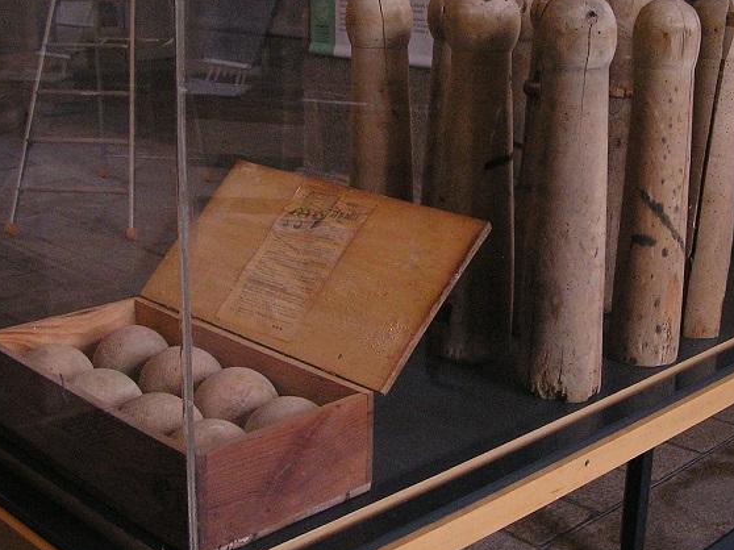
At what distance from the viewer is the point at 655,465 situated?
265cm

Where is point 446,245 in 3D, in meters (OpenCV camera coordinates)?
(0.08, -0.03, 1.08)

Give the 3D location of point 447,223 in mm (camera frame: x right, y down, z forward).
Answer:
(83, -53, 1093)

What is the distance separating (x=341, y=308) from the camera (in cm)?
108

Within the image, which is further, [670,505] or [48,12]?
[670,505]

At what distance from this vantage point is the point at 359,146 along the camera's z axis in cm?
123

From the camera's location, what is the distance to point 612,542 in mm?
2304

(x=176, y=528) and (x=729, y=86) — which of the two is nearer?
(x=176, y=528)

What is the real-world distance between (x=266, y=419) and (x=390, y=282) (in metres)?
0.22

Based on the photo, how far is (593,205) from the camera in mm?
1063

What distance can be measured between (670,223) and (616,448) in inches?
10.2

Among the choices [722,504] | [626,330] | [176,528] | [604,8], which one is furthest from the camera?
[722,504]

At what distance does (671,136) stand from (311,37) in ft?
1.32

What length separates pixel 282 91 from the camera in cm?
99

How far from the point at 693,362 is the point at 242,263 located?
1.79 ft

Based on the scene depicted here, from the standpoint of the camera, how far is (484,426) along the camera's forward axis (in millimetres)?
1079

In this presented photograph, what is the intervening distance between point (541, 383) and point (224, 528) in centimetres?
42

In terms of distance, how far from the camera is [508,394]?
3.77 feet

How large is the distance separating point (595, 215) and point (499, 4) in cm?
25

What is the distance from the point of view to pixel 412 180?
125 cm

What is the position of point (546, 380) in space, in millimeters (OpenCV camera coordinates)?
(188, 111, 1122)

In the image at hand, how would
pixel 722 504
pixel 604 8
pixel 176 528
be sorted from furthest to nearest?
1. pixel 722 504
2. pixel 604 8
3. pixel 176 528
